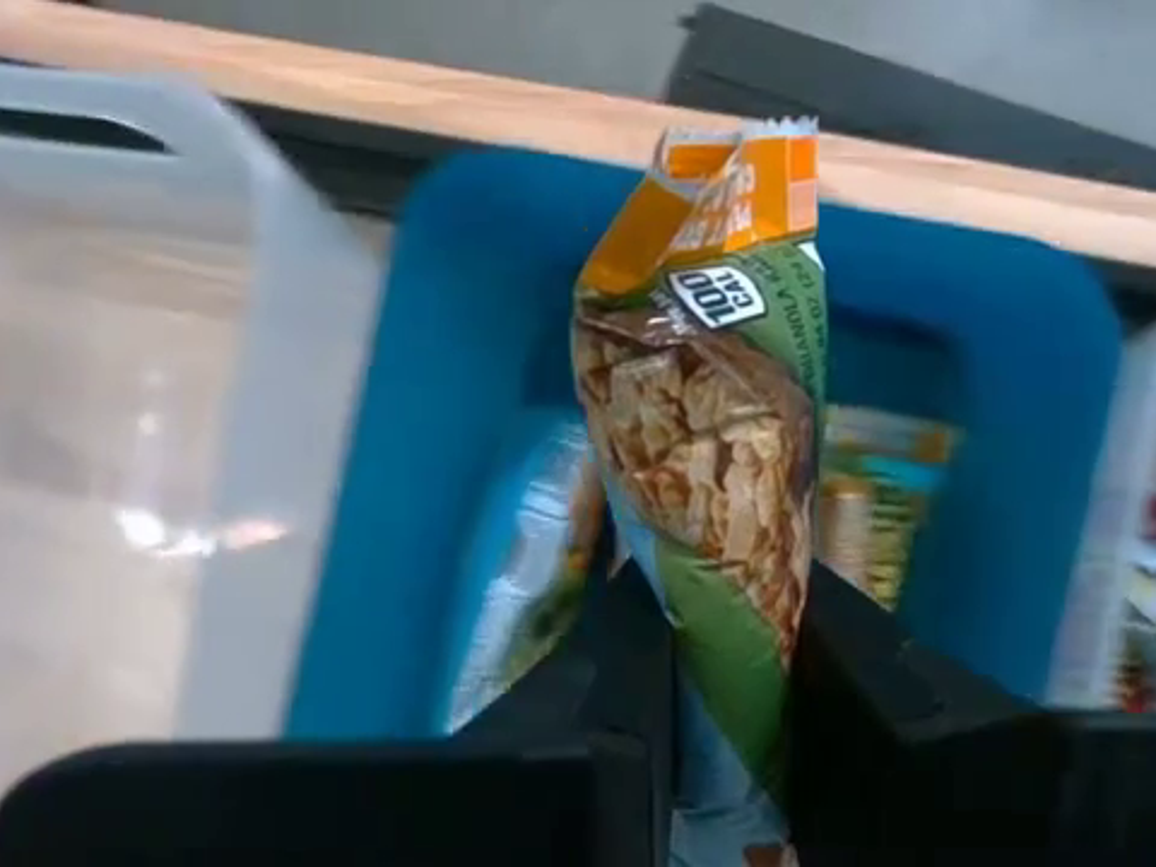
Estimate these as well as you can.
- The blue plastic bin or the slim green-and-orange foil-wrapped granola bar, farther from camera?
- Out of the blue plastic bin and the slim green-and-orange foil-wrapped granola bar, the one further from the camera is the blue plastic bin.
- What's your best estimate of how long the slim green-and-orange foil-wrapped granola bar is, in centimeters?
- The length of the slim green-and-orange foil-wrapped granola bar is about 6.0 cm.
- how wide would u say the slim green-and-orange foil-wrapped granola bar is
(in centimeters)
- In reality, the slim green-and-orange foil-wrapped granola bar is 2.2 cm wide.
